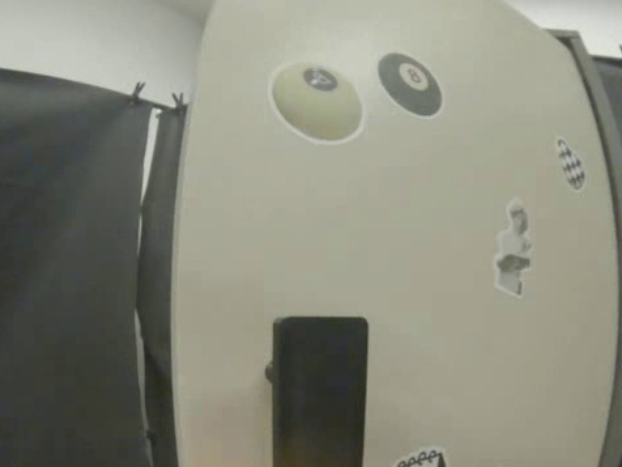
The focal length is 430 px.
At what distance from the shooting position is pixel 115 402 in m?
0.938

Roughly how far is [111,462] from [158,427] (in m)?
0.175

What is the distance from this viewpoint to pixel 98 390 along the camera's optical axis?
0.912 meters

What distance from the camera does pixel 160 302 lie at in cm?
106.4

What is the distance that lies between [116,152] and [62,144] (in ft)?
0.581

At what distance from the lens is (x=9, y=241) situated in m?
0.824

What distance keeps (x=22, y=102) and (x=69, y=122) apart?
0.162 m

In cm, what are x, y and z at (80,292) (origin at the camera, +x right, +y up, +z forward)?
(-57.1, -13.4, 94.9)

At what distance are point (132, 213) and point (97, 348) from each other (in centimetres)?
43.1

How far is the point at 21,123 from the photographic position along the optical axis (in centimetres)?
88.2

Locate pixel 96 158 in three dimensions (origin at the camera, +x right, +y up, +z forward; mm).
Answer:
(-576, 268, 1066)

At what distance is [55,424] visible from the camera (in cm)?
79.3

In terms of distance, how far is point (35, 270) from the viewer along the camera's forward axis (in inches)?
34.05

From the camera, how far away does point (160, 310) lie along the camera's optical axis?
105.8cm

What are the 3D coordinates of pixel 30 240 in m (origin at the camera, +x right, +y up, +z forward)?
(-0.659, 0.028, 0.869)

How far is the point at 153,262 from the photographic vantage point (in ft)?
3.647
